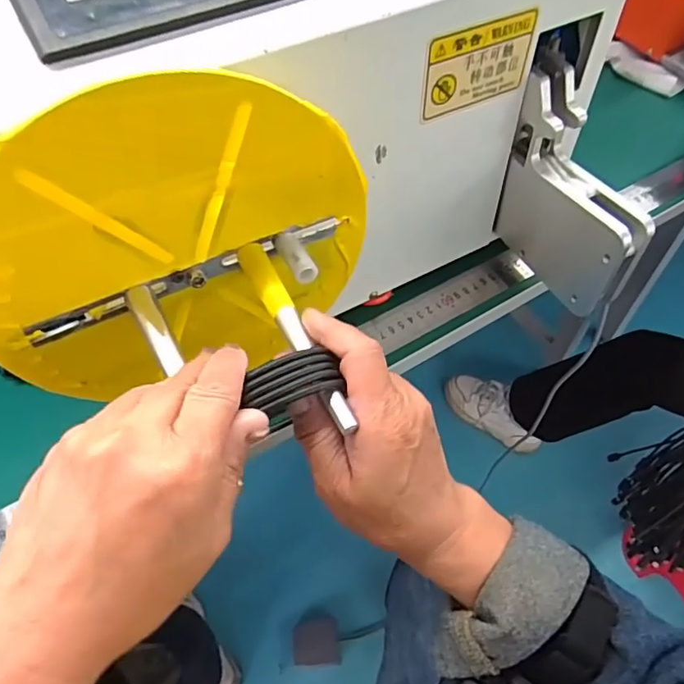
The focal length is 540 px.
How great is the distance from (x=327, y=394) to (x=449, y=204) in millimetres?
261

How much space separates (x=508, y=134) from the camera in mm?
410

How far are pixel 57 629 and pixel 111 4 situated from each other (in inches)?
10.19

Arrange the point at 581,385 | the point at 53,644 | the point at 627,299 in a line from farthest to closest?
the point at 627,299
the point at 581,385
the point at 53,644

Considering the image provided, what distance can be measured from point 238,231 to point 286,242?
1.01 inches

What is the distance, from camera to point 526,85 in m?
0.382

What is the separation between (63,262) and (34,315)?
0.103 ft

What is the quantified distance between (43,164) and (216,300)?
0.110m

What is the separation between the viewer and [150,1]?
267 millimetres

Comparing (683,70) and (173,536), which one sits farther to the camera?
(683,70)

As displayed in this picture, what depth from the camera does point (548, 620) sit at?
9.73 inches

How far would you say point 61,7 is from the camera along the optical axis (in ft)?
0.858

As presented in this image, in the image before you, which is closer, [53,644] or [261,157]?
[53,644]

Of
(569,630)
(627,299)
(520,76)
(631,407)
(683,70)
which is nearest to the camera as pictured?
(569,630)

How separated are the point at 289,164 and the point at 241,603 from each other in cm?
99.4

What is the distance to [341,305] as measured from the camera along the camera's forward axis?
462 mm

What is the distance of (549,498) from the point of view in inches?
46.01

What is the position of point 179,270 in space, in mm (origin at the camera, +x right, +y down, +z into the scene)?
(-80, -35, 283)

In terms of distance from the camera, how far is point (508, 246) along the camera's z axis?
48.8 centimetres

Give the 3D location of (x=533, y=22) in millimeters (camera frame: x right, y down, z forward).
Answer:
(119, -196, 344)

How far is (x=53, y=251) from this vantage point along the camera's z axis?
24.5 centimetres

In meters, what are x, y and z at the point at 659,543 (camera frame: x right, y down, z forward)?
(0.434, 0.275, 0.690)

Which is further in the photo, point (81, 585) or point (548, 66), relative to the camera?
point (548, 66)
